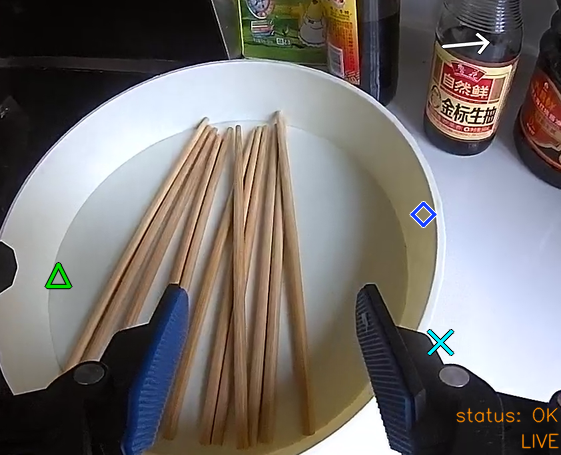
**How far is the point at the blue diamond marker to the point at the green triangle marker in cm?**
approximately 26.6cm

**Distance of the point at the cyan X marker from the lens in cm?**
approximately 24.7cm

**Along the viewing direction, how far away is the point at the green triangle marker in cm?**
approximately 28.5cm

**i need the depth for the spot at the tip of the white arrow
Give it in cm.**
approximately 22.4cm

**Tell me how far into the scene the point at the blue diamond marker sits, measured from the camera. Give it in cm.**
approximately 22.7cm

